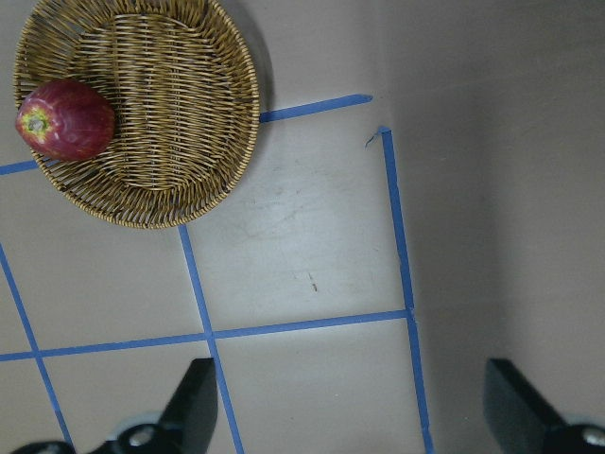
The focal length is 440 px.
Query: Distance of the point at [585, 43] from the lens? In mm, please. Roughly is fine.
Result: 402 mm
Query: Say how far the point at [89, 405] is from the point at [585, 43]. In mm, please. Roughly is fine.
Result: 709 mm
Query: is the point at [527, 276] behind the point at [89, 405] depth-wise
(yes/no)
Result: no
Query: Please tell me the depth of the point at [362, 406] as seen from the camera. In mm, please. Roughly is fine.
Result: 535 mm
Query: From where this photo was taken, how far away is the point at [250, 320]? In mm, please. Roughly is fine.
Result: 524 mm
